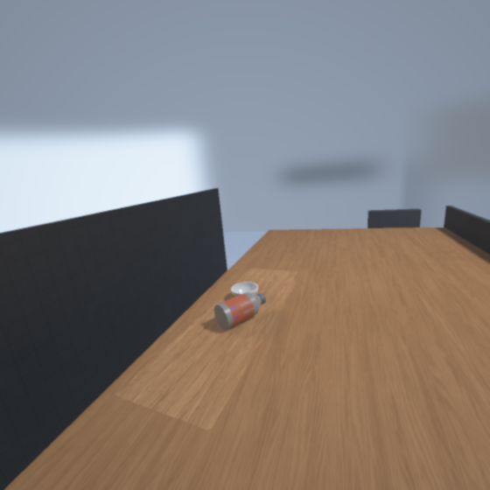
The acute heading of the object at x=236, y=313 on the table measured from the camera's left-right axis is 38 degrees.
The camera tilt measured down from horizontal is 15 degrees.
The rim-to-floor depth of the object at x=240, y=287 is 28 millimeters.
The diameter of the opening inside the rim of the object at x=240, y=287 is 77 millimeters.
